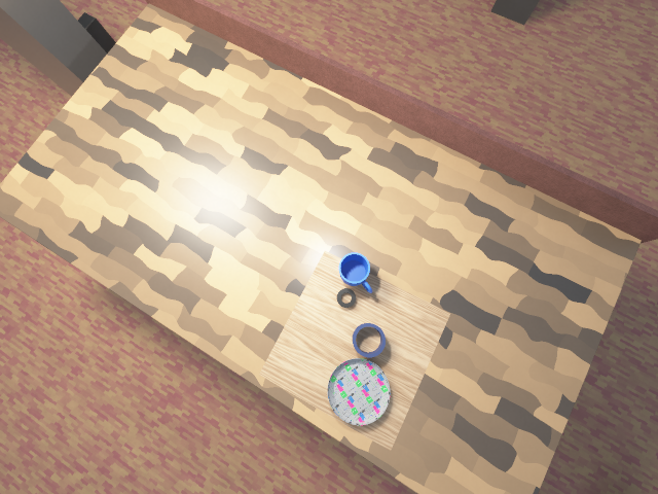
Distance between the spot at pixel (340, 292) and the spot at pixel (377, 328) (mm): 153mm
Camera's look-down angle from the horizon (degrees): 77 degrees
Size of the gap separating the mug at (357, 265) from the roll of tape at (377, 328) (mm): 87mm
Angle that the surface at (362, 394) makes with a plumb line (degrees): 90 degrees
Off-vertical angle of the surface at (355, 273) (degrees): 90 degrees
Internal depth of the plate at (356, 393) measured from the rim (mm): 18mm
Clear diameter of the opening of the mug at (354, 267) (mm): 80mm
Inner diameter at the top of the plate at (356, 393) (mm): 177mm
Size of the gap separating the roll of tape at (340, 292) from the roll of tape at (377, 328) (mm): 61mm
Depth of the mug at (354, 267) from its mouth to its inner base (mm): 93mm
